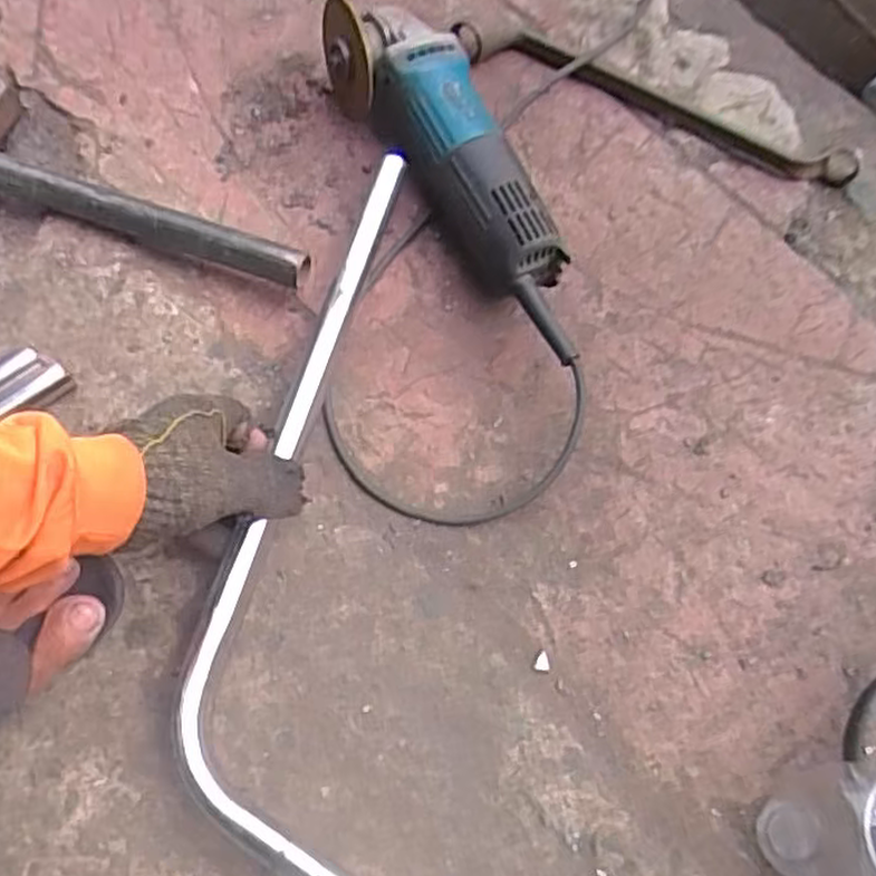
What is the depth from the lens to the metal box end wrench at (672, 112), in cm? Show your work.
Edges: (450, 30), (854, 178)
Physical size across the view ~ 32.3 cm
Apparent size = sqrt((854 - 450)**2 + (178 - 30)**2) = 430 px
Focal length ~ 800 px
Depth = focal length * physical size / apparent size = 800 * 32.3 / 430 = 60.1 cm
